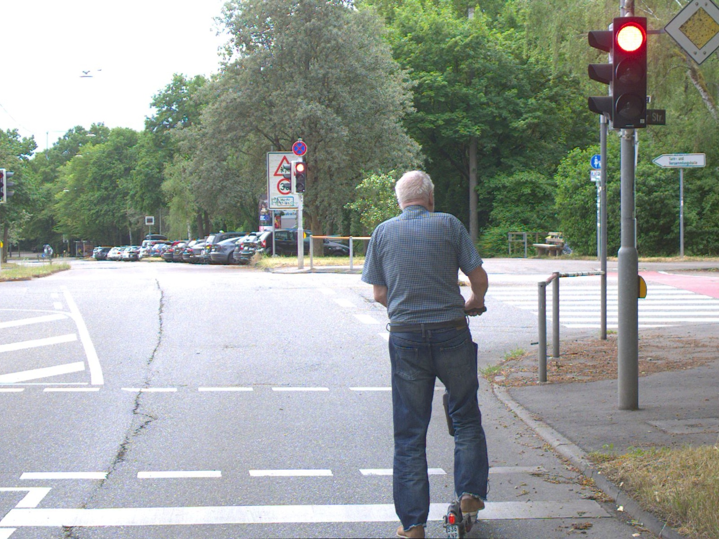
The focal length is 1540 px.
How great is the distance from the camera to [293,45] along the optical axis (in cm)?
5105

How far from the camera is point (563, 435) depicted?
11.3 m

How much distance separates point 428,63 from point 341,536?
54.5 meters

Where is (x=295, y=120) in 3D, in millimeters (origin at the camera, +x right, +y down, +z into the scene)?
(-2157, -4986, 51793)

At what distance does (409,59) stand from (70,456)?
53.1 m

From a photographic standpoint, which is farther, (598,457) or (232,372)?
(232,372)

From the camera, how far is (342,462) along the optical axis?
10.2 metres

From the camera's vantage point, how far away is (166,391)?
46.6 feet

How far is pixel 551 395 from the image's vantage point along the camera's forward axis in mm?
13948

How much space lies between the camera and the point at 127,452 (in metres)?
10.7

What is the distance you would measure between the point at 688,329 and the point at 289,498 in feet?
45.8

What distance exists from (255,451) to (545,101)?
51337mm

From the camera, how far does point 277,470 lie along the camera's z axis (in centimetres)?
993

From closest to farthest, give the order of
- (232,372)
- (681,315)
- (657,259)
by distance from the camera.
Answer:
(232,372)
(681,315)
(657,259)

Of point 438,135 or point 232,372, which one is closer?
point 232,372

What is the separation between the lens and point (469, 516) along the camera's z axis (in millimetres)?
7436

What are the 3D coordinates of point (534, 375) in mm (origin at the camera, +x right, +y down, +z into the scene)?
(1783, 1072, 15657)

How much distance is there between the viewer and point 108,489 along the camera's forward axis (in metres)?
9.15

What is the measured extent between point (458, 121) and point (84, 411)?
48196 millimetres

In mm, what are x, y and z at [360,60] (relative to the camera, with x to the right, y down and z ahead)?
(20, -6934, 51419)

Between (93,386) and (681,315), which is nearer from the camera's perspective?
(93,386)

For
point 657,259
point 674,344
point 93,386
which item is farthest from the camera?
point 657,259

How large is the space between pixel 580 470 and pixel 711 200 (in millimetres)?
35322
